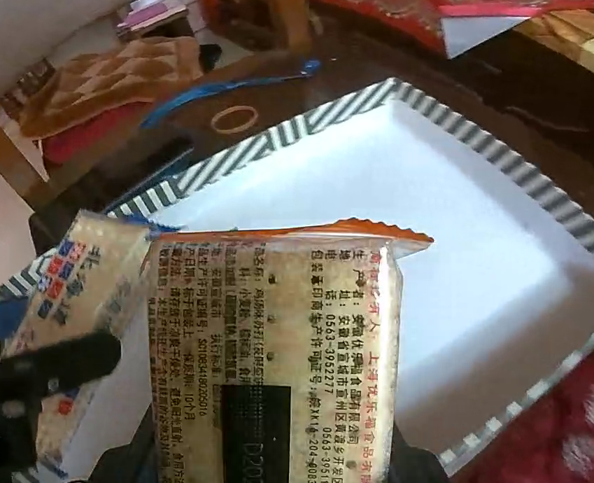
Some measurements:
<question>Give me the direct distance from pixel (x=406, y=89) to pixel (x=10, y=318). [cm] A rough figure will do.</question>
<answer>29 centimeters</answer>
<question>Estimate how far from the lens the orange-edged pack at (x=272, y=418) is. [cm] A rough figure will do.</question>
<answer>9 centimeters</answer>
<question>Depth check: is pixel (x=10, y=318) in front of pixel (x=260, y=369) from the camera's point of view?</question>
<answer>no</answer>
<question>does the camera sit more than 10 centimeters from pixel (x=406, y=89)</question>
<answer>yes</answer>
<question>How far does pixel (x=239, y=334) lie from the point of view of this shot? [cm] A rough figure will do.</question>
<answer>9 centimeters</answer>
<question>Not the pixel distance, the real one: how far is the orange-edged pack at (x=272, y=418) from pixel (x=260, y=369)? [cm] A rough figure will do.</question>
<answer>1 centimeter</answer>
